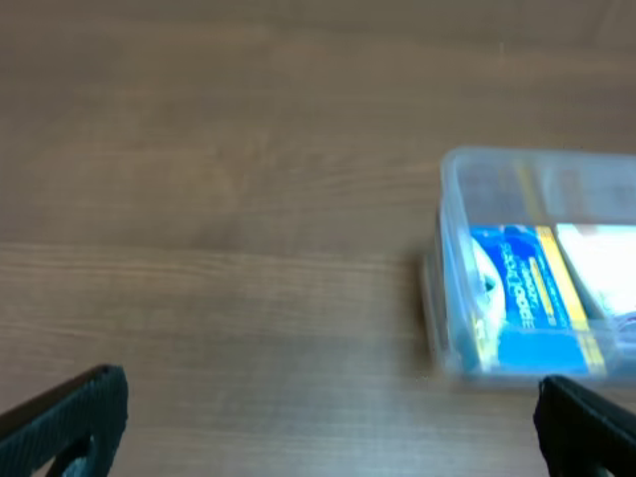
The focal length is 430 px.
### need distance the spot at column 249, row 221 to the spot at column 337, row 436
Options: 18.3 cm | 9.4 cm | 4.8 cm
18.3 cm

### Seen from the camera, which is farther off, the spot at column 163, row 69 or the spot at column 249, row 221?
Options: the spot at column 249, row 221 | the spot at column 163, row 69
the spot at column 163, row 69

### Work out how far the spot at column 510, row 382 is from the spot at column 219, row 321.
Options: 20.8 cm | 13.4 cm | 8.6 cm | 32.2 cm
20.8 cm

